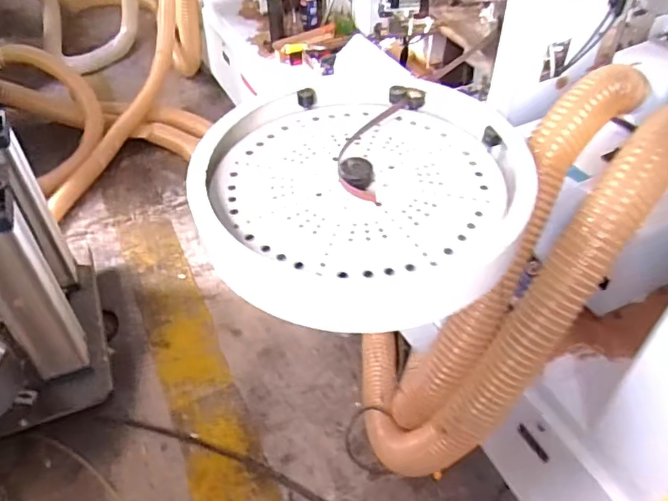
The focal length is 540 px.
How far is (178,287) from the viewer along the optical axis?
73.91 inches

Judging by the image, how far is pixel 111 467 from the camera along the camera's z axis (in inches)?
60.18

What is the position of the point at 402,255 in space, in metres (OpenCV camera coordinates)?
(0.116, 0.009, 0.927)

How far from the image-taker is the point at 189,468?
1514 mm

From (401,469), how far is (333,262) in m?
0.750

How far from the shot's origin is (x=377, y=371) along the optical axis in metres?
1.651

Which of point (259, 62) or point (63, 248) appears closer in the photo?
point (63, 248)

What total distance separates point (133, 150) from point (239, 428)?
4.570 ft

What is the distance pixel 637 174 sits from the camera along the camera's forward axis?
95.4 centimetres

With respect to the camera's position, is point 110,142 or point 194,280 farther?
point 110,142

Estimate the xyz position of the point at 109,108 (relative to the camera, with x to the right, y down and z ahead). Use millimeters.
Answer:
(-1010, -638, 2442)

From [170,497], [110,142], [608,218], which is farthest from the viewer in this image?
[110,142]

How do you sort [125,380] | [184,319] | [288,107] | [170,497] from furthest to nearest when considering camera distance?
[184,319] > [125,380] > [170,497] > [288,107]

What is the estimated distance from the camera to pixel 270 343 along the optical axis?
173.7 centimetres

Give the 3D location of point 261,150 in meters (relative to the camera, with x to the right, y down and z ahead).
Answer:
(-0.151, -0.208, 1.134)

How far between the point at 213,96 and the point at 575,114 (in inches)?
82.07

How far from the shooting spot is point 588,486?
124.3 cm

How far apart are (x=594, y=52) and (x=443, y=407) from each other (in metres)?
0.879

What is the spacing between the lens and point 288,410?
168.3 cm

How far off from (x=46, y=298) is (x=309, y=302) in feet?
2.723

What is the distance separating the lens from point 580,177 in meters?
1.107

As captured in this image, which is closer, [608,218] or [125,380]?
[608,218]

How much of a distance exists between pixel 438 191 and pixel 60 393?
1.248 metres
